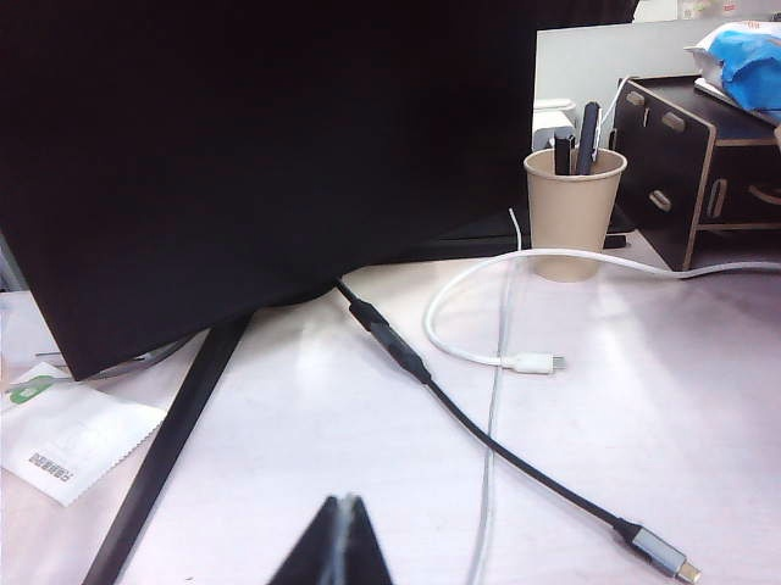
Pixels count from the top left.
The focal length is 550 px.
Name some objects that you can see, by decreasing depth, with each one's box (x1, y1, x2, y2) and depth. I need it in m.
- white power adapter: [532, 99, 576, 151], 0.572 m
- black pen: [554, 129, 574, 176], 0.439 m
- black pen: [576, 101, 600, 176], 0.433 m
- beige paper cup: [524, 149, 627, 282], 0.423 m
- black drawer box: [613, 76, 781, 269], 0.407 m
- white USB-C cable: [423, 249, 781, 374], 0.359 m
- white paper packet: [0, 363, 166, 506], 0.336 m
- black monitor: [0, 0, 536, 379], 0.303 m
- black USB-C cable: [336, 280, 700, 584], 0.235 m

